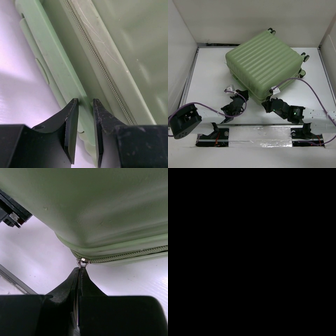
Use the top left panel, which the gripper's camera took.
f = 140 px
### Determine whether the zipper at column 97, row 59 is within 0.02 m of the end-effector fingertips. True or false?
False.

